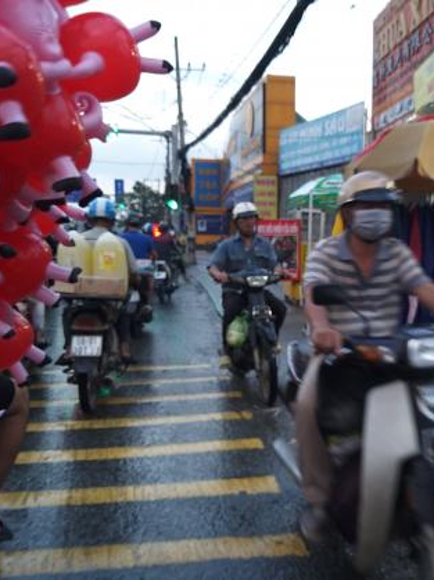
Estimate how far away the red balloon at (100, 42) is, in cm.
202.7
